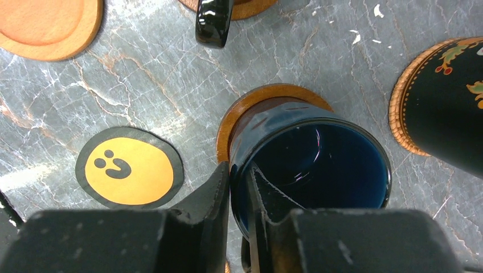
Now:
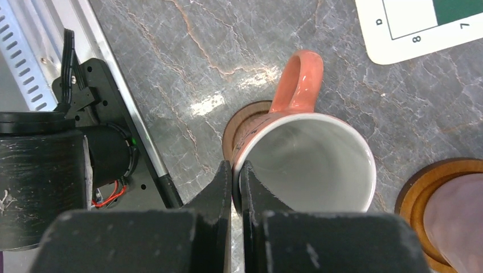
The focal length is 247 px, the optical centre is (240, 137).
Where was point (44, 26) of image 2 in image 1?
out of view
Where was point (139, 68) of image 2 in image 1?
out of view
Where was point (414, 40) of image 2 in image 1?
out of view
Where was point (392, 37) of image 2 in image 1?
out of view
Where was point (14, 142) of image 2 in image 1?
moved
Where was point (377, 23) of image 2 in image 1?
out of view
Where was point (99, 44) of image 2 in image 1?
out of view
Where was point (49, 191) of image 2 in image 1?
moved
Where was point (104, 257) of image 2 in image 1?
on the gripper
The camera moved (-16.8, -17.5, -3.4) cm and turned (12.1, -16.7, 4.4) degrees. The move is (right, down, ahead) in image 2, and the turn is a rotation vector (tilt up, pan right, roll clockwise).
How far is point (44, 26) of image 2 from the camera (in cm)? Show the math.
Match in image 1: out of view, so can't triangulate
Estimated depth ≈ 27.5 cm
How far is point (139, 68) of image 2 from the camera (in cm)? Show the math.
Match in image 1: out of view, so can't triangulate
Estimated depth ≈ 26.4 cm
